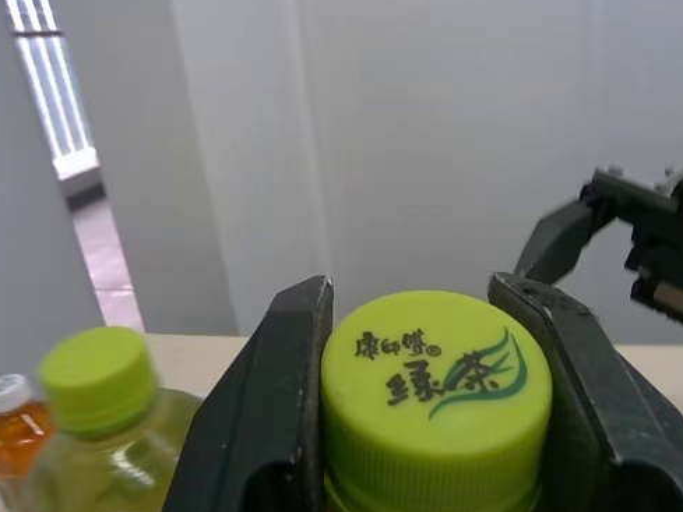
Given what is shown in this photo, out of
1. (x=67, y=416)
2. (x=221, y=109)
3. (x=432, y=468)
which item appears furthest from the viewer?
(x=221, y=109)

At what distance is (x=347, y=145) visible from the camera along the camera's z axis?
878 mm

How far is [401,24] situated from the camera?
2.632 feet

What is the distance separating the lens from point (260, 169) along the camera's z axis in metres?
0.882

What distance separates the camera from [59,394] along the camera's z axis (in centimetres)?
14.8

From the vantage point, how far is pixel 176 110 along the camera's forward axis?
0.760 metres

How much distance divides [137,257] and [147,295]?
0.071m

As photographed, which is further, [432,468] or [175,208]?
[175,208]

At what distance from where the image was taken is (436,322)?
79 millimetres

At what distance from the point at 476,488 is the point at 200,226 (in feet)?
2.621

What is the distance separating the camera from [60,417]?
0.504ft

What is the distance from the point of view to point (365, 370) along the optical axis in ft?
0.236

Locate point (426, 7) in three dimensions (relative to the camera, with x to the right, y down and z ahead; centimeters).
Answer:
(12.5, -36.4, 78.9)

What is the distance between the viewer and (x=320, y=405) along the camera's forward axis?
7.3cm

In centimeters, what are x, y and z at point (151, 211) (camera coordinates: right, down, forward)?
(-28.8, -6.8, 84.6)

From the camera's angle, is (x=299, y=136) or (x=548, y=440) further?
(x=299, y=136)

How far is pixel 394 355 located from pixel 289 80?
858 millimetres

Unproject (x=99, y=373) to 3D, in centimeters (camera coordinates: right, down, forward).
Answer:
(-6.5, 3.1, 15.0)

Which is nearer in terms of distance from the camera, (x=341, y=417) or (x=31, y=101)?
(x=341, y=417)

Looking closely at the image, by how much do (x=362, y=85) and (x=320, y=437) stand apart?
82.1cm

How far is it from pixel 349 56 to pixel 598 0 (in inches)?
14.28

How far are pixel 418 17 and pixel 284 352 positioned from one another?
0.818 meters

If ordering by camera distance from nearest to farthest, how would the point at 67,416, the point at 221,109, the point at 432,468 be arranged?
1. the point at 432,468
2. the point at 67,416
3. the point at 221,109
